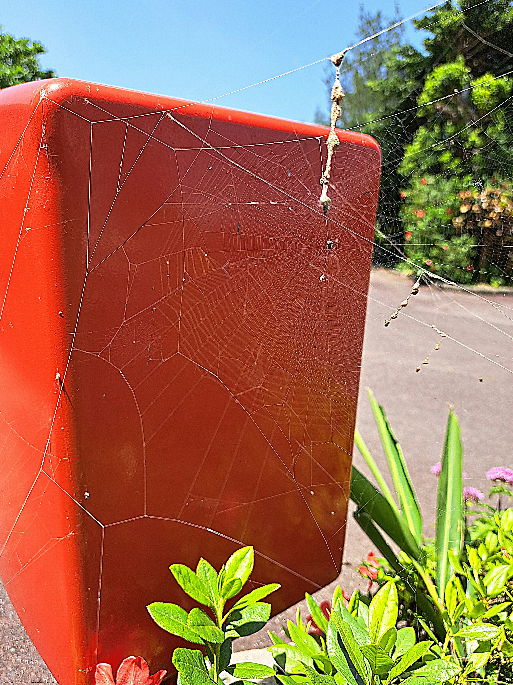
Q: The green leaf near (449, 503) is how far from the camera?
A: Roughly 60.6 cm
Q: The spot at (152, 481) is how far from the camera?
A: Roughly 51.8 cm
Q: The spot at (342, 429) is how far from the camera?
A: Roughly 65.2 cm
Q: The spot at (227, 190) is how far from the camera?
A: Roughly 48.7 cm
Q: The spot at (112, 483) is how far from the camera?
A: Roughly 48.9 cm
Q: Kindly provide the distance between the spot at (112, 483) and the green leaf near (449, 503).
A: Roughly 35.4 cm
